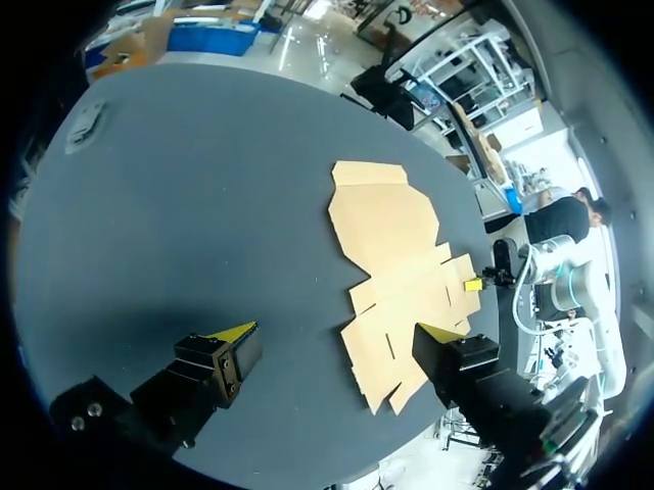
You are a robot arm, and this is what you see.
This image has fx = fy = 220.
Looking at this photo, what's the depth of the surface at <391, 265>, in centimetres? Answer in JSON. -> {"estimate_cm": 32.7}
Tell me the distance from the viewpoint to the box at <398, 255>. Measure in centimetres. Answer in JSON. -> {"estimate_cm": 34.0}
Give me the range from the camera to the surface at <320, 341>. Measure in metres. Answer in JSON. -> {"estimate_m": 0.234}
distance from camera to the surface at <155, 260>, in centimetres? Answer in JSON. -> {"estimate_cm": 15.8}
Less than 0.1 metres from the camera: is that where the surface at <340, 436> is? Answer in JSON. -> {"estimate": false}
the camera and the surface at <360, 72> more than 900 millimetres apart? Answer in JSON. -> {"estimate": true}
